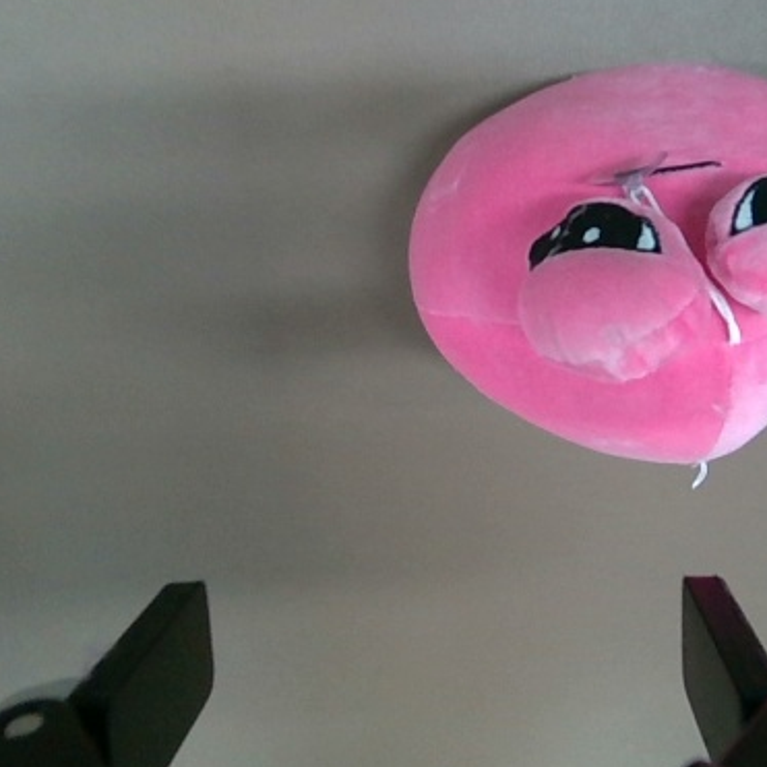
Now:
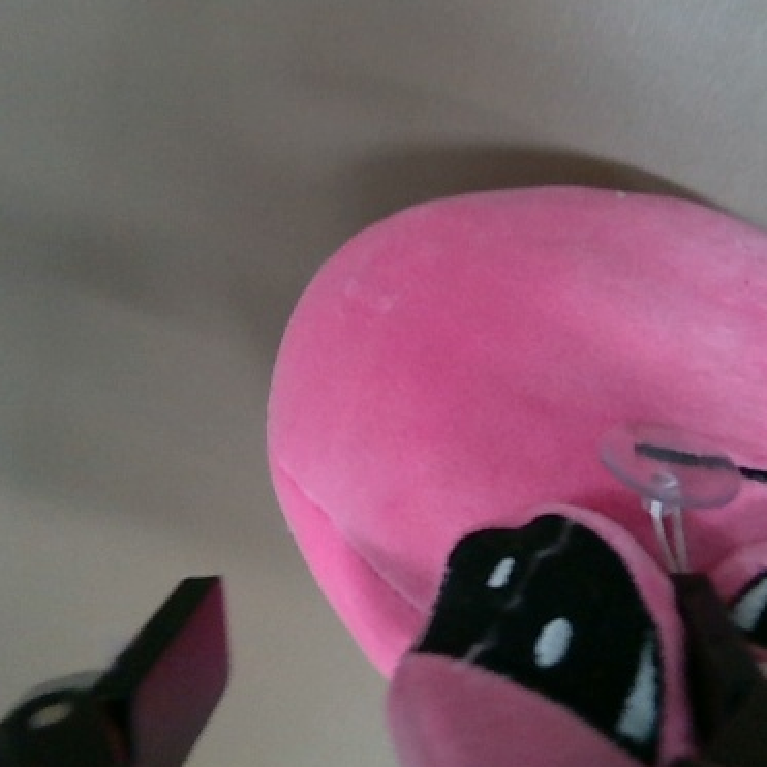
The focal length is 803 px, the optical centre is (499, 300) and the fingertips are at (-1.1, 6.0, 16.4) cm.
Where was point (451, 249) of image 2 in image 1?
[480, 140]
